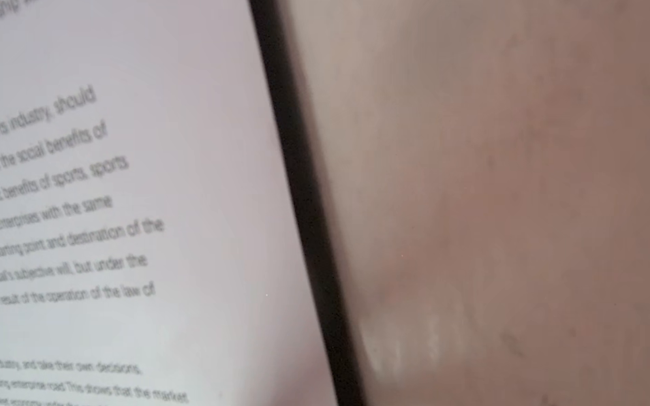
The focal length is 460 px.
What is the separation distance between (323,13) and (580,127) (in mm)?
41

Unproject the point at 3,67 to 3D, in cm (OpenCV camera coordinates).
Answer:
(-6.7, -2.6, 9.6)

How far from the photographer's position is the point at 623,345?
72 millimetres

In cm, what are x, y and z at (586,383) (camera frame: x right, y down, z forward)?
(4.3, 2.8, 7.5)

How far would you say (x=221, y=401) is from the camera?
10.4 centimetres

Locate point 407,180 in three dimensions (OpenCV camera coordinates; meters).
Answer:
(0.013, -0.003, 0.077)

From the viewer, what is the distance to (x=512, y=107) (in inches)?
2.70

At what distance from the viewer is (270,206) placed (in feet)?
0.278

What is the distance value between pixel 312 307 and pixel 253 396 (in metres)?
0.028

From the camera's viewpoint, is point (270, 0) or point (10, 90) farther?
point (10, 90)

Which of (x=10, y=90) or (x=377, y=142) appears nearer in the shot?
(x=377, y=142)

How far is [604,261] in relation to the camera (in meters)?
0.070

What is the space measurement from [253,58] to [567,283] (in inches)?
2.38

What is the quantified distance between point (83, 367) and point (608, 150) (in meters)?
0.124

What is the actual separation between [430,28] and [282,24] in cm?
2.3

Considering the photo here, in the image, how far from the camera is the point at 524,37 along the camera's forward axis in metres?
0.066

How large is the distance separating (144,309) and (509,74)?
3.35 inches

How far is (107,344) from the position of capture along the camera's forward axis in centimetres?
11.0

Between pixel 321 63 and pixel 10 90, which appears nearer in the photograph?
pixel 321 63

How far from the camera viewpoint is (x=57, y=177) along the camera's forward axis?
9.9 cm

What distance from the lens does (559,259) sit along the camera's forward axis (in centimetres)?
7.2
